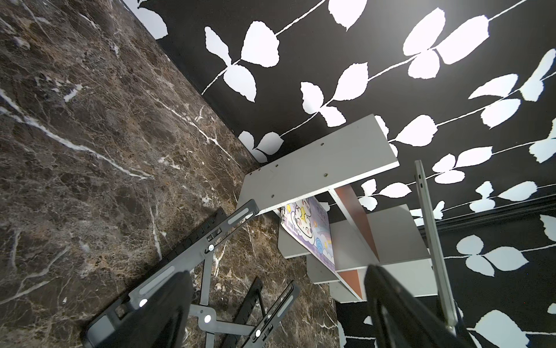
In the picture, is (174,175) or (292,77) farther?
(292,77)

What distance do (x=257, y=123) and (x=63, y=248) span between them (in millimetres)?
487

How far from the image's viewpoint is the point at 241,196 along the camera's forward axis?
1.681 feet

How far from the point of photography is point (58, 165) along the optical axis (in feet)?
0.81

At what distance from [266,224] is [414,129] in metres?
0.51

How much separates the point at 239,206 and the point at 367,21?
0.49 metres

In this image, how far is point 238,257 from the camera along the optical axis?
0.44m

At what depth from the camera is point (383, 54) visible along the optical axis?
0.46 metres

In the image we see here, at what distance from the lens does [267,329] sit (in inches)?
13.49

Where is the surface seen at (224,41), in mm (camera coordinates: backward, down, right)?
(-483, -295, -119)

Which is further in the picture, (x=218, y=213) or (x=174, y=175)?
(x=218, y=213)

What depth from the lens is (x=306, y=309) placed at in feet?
1.97

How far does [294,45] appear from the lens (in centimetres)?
47.1

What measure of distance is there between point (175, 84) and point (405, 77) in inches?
22.28

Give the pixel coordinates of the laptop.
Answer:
(433, 241)

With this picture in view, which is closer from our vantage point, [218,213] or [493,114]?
[218,213]

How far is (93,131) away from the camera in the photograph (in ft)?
0.95

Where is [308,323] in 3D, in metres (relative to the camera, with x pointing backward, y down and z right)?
(-0.583, 0.432, 0.105)
